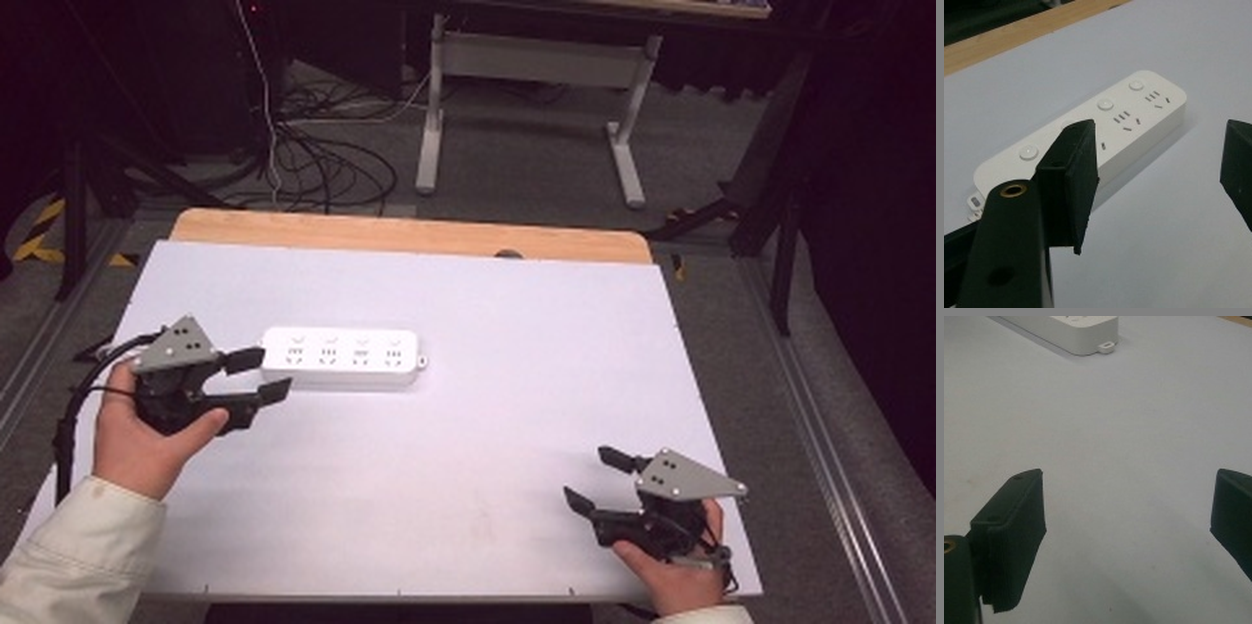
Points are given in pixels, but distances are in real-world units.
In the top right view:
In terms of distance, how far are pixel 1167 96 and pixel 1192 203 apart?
0.11 meters

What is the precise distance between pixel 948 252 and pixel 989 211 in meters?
0.01

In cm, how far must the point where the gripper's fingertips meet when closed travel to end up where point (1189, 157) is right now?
16.8

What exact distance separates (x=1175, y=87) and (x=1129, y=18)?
218 mm

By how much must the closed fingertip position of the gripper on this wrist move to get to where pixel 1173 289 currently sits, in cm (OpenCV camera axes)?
(2.7, 9.6, 8.5)

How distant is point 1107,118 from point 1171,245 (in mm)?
125

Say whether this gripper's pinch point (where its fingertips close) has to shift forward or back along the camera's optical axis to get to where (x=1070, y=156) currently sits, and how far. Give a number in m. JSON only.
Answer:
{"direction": "back", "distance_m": 0.022}

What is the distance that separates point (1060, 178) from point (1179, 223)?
0.560ft

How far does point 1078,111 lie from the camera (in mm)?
269

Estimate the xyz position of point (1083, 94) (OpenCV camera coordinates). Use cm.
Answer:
(-1.6, -7.0, 33.2)

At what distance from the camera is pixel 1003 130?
11.96 inches

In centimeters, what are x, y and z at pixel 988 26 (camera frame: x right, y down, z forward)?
(-68.3, -81.0, 188.4)

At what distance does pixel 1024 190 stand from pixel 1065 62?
0.32m

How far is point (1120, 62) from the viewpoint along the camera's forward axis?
0.37m

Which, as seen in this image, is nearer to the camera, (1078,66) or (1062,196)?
(1062,196)

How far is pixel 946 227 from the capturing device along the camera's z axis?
0.24 metres

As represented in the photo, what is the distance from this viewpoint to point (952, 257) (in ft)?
0.25

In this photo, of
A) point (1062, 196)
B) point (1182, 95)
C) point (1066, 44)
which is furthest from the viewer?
point (1066, 44)

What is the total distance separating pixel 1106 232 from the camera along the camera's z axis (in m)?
0.23

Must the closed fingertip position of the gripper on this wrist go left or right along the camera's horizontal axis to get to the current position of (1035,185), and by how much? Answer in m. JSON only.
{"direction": "left", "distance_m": 0.044}

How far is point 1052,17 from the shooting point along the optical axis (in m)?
0.48

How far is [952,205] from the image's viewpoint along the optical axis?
0.25 m

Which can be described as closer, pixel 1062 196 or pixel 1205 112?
pixel 1062 196

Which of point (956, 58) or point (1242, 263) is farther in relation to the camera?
point (956, 58)

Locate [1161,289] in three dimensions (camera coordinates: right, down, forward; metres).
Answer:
(0.046, 0.098, 0.195)

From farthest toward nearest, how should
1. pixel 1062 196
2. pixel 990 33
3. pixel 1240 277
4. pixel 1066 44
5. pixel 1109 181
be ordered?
pixel 990 33, pixel 1066 44, pixel 1109 181, pixel 1240 277, pixel 1062 196

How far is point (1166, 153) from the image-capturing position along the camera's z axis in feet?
0.88
